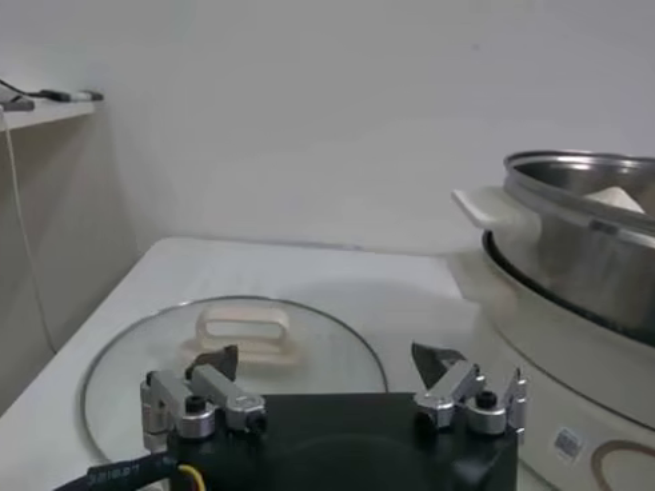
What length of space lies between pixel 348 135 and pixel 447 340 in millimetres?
341

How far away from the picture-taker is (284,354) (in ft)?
1.355

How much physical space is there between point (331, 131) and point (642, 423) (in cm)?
52.5

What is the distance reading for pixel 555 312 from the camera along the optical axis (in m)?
0.302

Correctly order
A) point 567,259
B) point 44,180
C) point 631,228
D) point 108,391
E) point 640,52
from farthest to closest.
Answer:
point 44,180 > point 640,52 > point 108,391 > point 567,259 > point 631,228

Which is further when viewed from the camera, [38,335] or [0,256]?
[38,335]

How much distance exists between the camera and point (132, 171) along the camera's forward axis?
694 mm

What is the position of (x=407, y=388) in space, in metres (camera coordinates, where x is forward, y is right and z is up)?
(0.432, 0.078, -0.140)

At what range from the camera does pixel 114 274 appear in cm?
75.7

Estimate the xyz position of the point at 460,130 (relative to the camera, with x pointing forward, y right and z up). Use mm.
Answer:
(678, 202, 175)

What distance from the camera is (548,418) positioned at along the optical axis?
32.0 cm

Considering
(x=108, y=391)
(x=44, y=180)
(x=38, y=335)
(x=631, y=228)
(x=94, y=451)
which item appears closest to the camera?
(x=631, y=228)

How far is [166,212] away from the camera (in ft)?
2.362

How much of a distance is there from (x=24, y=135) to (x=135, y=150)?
0.174 m

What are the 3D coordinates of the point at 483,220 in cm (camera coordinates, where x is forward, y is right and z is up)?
(32.0, 11.1, 1.8)

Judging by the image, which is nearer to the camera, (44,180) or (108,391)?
(108,391)

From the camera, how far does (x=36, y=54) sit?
62.8 centimetres

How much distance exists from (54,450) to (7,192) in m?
0.550

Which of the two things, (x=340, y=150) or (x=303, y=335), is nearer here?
(x=303, y=335)

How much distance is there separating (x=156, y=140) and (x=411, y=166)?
40.3 cm

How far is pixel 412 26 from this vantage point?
2.048ft

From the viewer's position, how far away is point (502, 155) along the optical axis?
27.31 inches

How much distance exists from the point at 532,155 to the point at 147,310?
1.495ft
